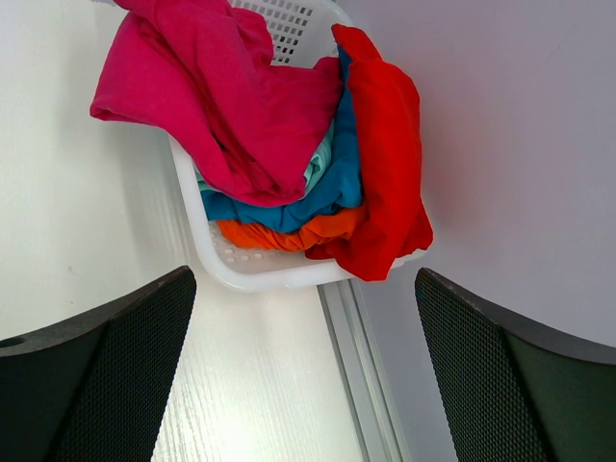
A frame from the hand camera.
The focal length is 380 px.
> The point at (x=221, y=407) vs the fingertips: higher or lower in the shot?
Lower.
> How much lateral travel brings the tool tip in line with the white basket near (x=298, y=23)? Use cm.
1.3 centimetres left.
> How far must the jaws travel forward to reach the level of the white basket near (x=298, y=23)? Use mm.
427 millimetres.
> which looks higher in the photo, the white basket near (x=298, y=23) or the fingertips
The white basket near (x=298, y=23).
